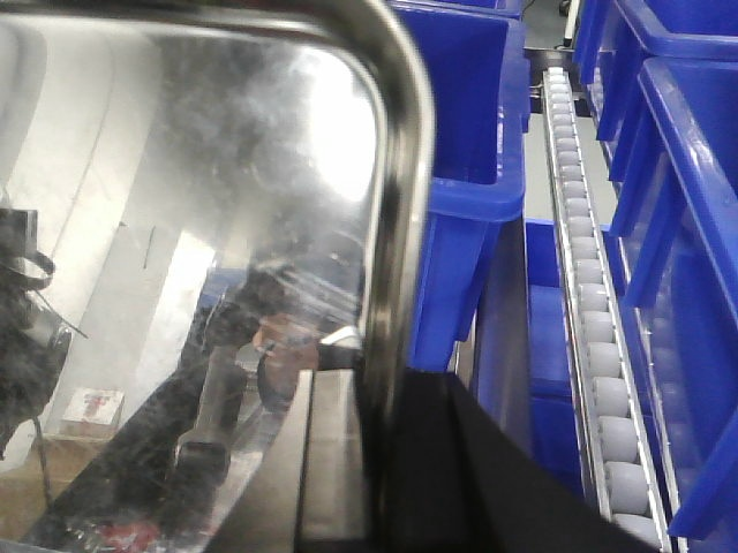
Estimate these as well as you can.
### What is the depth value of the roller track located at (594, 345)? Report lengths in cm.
The depth is 46.7 cm.

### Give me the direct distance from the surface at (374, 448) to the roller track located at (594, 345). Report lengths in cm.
About 41.1 cm, straight-line.

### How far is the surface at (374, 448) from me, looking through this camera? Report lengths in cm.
It's roughly 10.1 cm from the lens.

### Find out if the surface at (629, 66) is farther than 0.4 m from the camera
yes

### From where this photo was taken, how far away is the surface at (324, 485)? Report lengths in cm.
8.5 cm.

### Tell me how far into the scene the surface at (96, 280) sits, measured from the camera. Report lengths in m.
Depth: 0.169 m.

